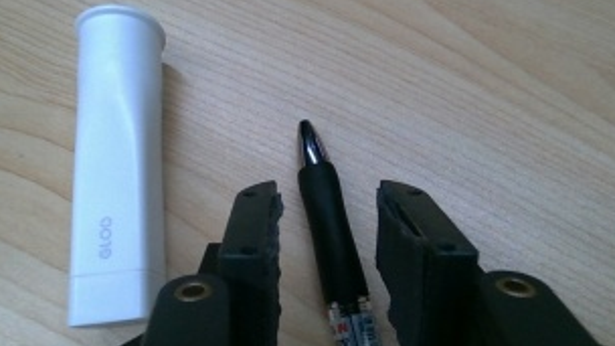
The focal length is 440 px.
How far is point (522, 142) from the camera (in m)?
0.14
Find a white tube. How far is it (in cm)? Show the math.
Position in the image: (118, 211)
Edge pixels: (75, 165), (160, 165)
Span in the image = 160 − 75 = 85 px
Physical span ≈ 2.2 cm
Depth = focal length × physical span / span in the image = 440 × 2.2 / 85 = 11.4 cm
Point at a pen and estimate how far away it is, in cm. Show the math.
Position in the image: (338, 266)
Edge pixels: (321, 281), (360, 271)
Span in the image = √((360 − 321)² + (281 − 271)²) = 40 px
Physical span ≈ 1.1 cm
Depth = focal length × physical span / span in the image = 440 × 1.1 / 40 = 12.1 cm
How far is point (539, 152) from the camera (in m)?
0.14
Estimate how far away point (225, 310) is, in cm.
6.3
